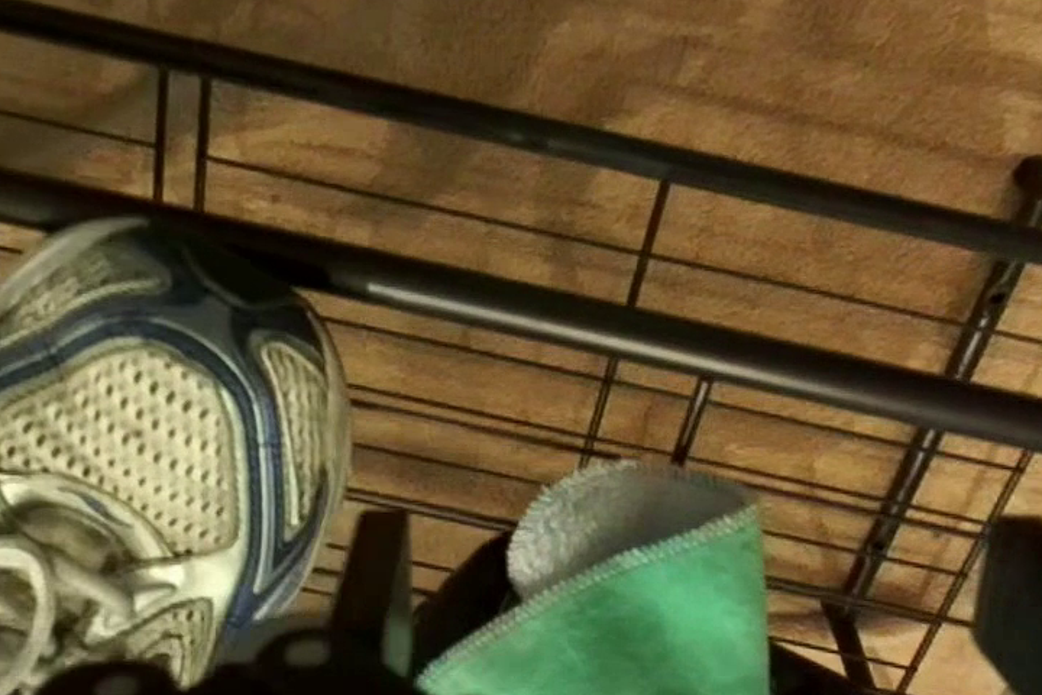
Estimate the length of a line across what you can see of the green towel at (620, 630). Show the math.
True span ≈ 7.8 cm
Edge pixels: (464, 639), (766, 623)
Span in the image = √((766 − 464)² + (639 − 623)²) = 302 px
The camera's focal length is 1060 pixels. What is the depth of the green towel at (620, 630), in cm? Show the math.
Distance from the camera = focal length × true span / span in the image = 1060 × 7.8 / 302 = 27.4 cm
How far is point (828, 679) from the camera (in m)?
0.306
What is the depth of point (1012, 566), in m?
0.150
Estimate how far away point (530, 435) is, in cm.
62.8
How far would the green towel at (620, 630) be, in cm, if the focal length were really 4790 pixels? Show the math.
Distance from the camera = focal length × true span / span in the image = 4790 × 7.8 / 302 = 123.7 cm
